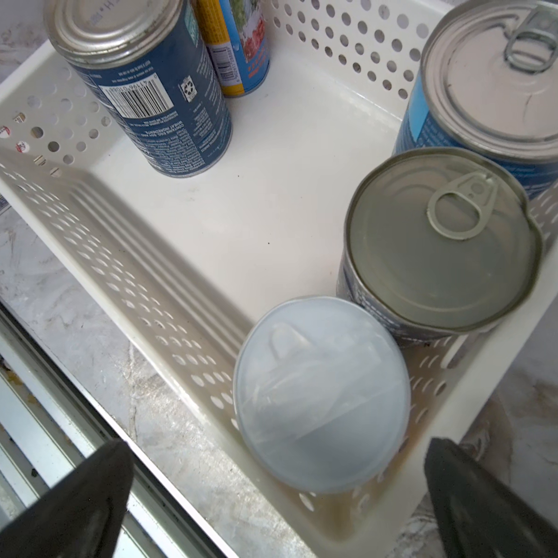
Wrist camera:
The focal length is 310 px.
> up or down, tool frame, gripper line to the pale-lidded cylindrical can at column 134, row 49, how far
0.12 m up.
> Quick check: fingertips to the pale-lidded cylindrical can at column 134, row 49, along the approach axis, how far?
0.14 m.
> Compared with the jaws, is the pale-lidded cylindrical can at column 134, row 49 on the left or the right?
Left.
